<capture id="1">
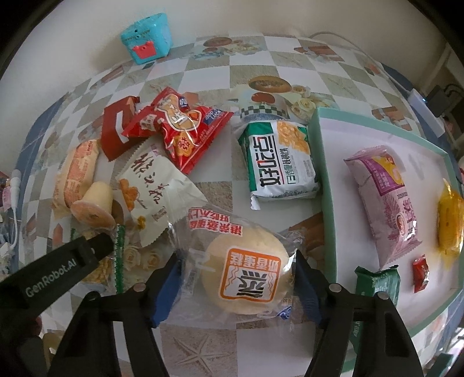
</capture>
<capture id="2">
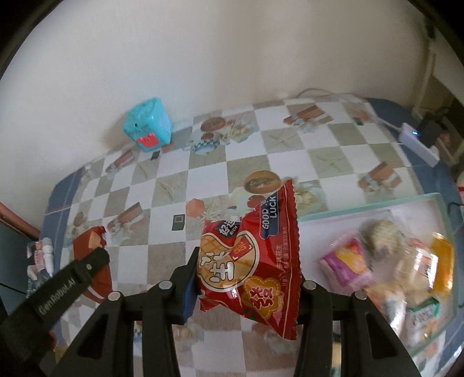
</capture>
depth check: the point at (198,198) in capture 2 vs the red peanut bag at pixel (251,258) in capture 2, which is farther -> The point at (198,198) in capture 2
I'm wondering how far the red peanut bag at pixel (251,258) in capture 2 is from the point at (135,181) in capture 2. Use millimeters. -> 320 mm
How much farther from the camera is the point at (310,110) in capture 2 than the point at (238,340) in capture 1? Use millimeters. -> 193 mm
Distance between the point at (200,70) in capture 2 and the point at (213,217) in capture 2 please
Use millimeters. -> 285 mm
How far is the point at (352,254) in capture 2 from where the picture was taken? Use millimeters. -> 156 mm
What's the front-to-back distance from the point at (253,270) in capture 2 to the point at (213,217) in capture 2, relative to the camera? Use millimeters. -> 166 mm
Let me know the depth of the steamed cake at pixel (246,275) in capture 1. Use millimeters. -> 84 mm
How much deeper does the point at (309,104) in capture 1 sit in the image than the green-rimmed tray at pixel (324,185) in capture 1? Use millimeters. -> 50 mm
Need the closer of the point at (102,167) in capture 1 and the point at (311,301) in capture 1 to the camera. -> The point at (311,301) in capture 1
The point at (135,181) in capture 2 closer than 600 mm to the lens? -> Yes
